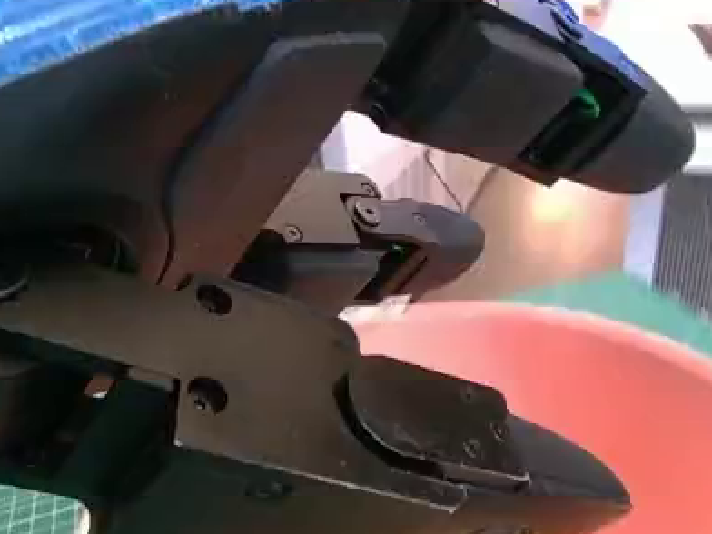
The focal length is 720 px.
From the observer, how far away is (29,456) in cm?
6.6

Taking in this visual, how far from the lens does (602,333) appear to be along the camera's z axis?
23.1 centimetres

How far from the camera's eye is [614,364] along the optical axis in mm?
229

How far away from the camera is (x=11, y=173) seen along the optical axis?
0.182 feet

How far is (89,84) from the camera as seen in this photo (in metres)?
0.055

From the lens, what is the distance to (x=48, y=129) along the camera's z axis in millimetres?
55

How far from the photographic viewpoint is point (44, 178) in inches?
2.27
